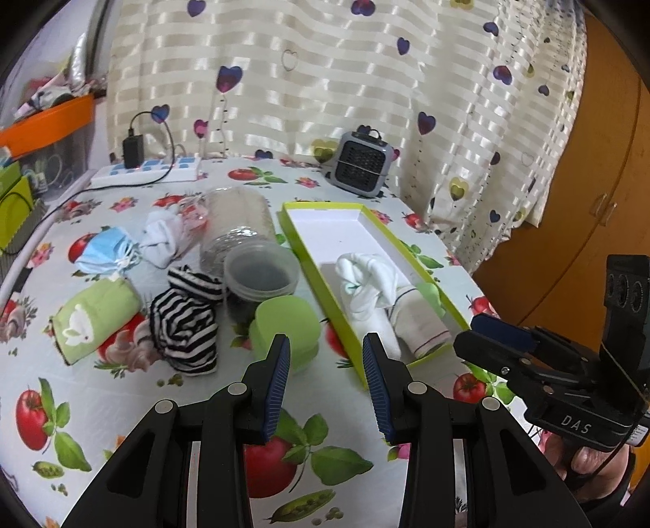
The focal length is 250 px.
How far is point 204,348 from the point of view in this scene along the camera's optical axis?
7.42 inches

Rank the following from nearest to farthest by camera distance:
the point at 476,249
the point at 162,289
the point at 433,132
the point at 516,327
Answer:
the point at 516,327 < the point at 162,289 < the point at 433,132 < the point at 476,249

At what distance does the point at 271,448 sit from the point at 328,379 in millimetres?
85

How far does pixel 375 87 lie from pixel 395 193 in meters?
0.336

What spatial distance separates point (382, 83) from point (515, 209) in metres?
0.652

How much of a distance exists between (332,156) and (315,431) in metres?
0.617

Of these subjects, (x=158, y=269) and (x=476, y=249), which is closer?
(x=158, y=269)

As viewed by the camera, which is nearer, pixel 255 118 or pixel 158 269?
pixel 158 269

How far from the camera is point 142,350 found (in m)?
0.183

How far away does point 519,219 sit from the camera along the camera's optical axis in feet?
2.428

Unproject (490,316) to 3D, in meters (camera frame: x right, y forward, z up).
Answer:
(0.132, 0.165, -0.032)

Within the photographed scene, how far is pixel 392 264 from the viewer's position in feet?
1.234

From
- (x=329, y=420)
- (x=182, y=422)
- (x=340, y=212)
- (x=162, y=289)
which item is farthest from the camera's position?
(x=340, y=212)

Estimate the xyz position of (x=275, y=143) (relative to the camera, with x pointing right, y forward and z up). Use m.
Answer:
(-0.121, 0.547, 0.327)

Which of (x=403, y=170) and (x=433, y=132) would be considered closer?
(x=433, y=132)

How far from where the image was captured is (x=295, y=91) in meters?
0.452

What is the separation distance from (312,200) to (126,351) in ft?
1.320

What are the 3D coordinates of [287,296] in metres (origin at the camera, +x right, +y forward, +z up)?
(-0.030, 0.201, -0.017)

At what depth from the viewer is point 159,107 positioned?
0.369 metres

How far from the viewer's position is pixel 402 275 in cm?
36.0

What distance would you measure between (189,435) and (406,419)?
0.072 metres

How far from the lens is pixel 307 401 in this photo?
200mm

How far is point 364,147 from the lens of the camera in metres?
0.469
